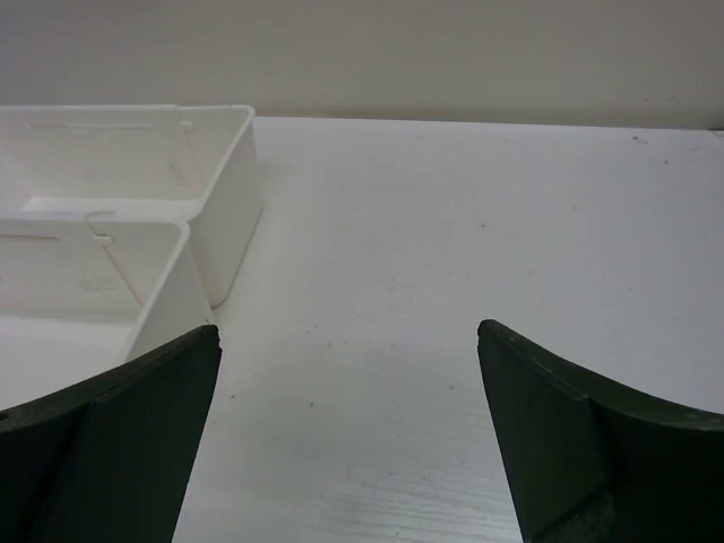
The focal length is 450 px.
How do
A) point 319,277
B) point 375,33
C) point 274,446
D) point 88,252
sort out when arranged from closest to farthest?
point 274,446 → point 88,252 → point 319,277 → point 375,33

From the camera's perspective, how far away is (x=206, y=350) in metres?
0.136

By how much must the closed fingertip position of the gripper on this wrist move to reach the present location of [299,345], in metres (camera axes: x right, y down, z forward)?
(-0.039, 0.029, 0.154)

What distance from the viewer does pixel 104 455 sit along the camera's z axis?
0.083 meters

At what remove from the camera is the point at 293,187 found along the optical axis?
0.426m

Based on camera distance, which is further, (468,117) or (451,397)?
(468,117)

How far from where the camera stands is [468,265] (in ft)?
1.124

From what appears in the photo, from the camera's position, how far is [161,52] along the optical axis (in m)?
0.495

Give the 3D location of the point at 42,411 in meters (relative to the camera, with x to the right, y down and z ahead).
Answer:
(-0.057, 0.024, 0.078)

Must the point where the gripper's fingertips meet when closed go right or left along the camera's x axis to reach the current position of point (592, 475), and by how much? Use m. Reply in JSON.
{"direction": "right", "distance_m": 0.044}

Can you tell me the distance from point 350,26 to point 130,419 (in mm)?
449

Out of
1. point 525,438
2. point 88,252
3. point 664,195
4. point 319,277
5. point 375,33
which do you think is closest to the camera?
point 525,438

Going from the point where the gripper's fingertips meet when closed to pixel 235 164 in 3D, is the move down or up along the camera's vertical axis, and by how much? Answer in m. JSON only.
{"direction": "up", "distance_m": 0.098}

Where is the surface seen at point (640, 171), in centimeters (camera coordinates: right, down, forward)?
(25.5, -9.5, 40.8)

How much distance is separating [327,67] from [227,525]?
1.421 feet

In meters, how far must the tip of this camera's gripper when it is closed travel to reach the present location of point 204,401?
0.049

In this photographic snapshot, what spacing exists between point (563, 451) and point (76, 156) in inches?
17.93

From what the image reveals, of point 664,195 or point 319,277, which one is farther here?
point 664,195

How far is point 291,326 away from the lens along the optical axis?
31.4 cm

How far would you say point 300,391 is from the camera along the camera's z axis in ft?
0.915

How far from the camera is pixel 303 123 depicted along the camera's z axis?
508 mm

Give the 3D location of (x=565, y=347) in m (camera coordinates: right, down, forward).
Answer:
(0.130, 0.047, 0.288)

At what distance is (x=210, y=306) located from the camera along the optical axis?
327mm

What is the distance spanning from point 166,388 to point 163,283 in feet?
0.421

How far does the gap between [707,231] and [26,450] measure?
0.434 metres

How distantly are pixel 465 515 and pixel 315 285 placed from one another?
0.602ft
